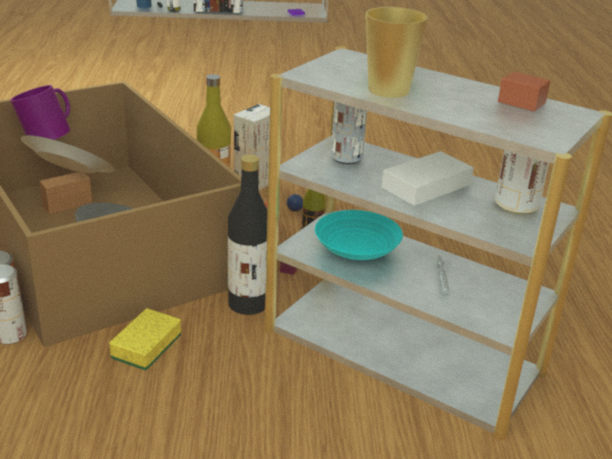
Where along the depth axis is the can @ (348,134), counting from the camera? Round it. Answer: About 4 ft.
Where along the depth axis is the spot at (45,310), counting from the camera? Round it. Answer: About 4 ft.
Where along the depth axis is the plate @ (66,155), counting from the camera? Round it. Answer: About 5 ft.
